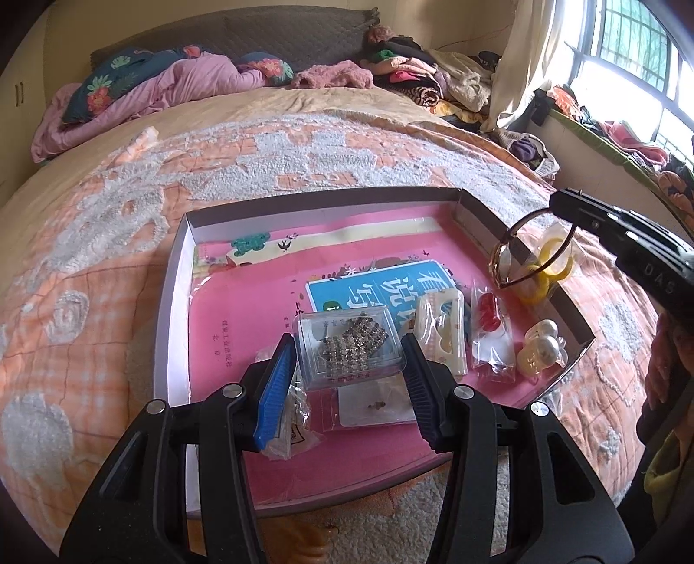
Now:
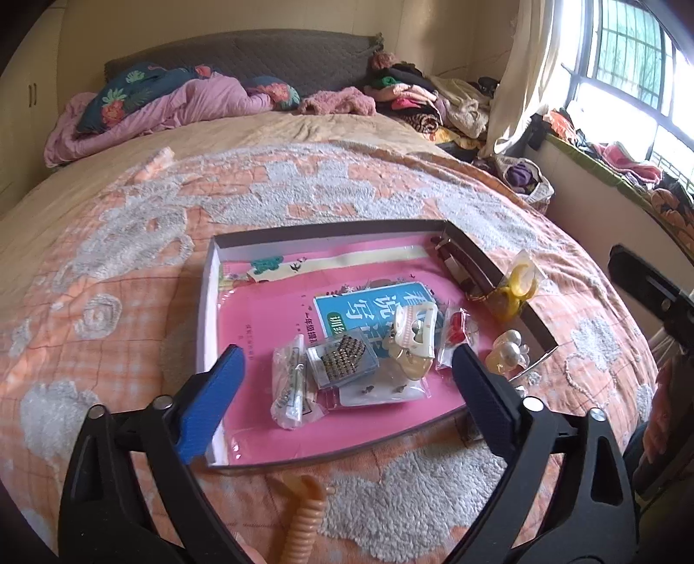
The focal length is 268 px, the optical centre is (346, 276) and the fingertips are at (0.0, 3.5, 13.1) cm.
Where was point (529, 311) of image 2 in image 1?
[561, 294]
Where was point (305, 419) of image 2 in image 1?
[295, 449]
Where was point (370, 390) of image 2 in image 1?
[380, 406]
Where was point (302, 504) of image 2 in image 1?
[295, 554]
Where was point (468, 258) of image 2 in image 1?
[488, 233]
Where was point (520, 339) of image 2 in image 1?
[556, 330]
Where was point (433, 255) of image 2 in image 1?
[448, 229]
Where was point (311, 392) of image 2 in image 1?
[303, 411]
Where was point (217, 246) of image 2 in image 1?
[190, 224]
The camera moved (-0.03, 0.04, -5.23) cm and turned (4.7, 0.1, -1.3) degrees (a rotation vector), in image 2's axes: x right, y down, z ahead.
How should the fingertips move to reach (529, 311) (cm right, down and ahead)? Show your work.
Same point in image 1: (561, 294)
Lens distortion: too large to triangulate
Depth by eye ~ 23.3 cm
Right of the camera ~ 19.3 cm
Down from the camera ~ 3.6 cm
From the fingertips = (right, down, depth) - fingertips = (19.3, 3.6, 23.3) - (0.0, 3.5, 13.1) = (19.3, 0.1, 10.2) cm
Between the fingers? no
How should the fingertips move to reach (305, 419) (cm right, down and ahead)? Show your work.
Same point in image 1: (295, 449)
Lens distortion: too large to triangulate
Depth by eye ~ 15.9 cm
Right of the camera ~ -2.7 cm
Down from the camera ~ 9.5 cm
From the fingertips = (right, down, depth) - fingertips = (-2.7, 9.5, 15.9) - (0.0, 3.5, 13.1) = (-2.7, 6.0, 2.8) cm
Between the fingers? no
